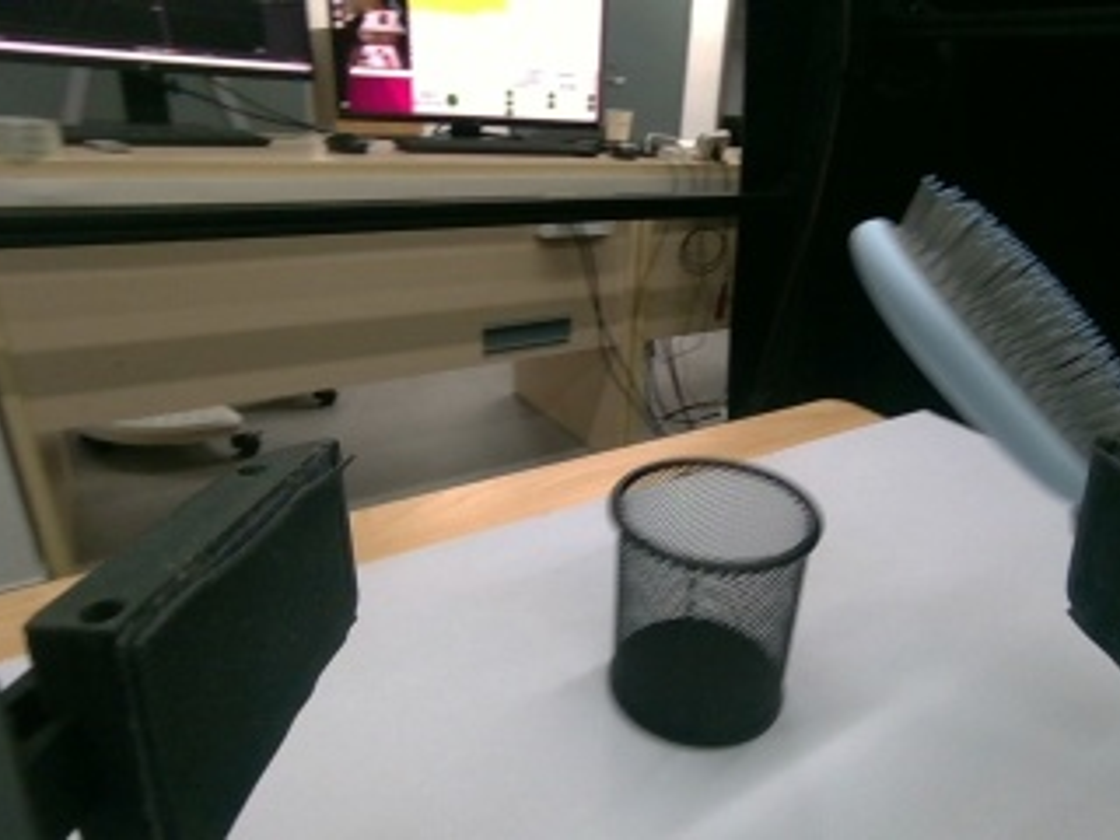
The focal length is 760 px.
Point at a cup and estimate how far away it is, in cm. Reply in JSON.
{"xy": [715, 519], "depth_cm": 35.9}
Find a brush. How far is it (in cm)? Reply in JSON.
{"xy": [992, 327], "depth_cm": 23.1}
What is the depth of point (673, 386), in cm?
202.8
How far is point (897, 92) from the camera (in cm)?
145.8
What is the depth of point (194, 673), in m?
0.063
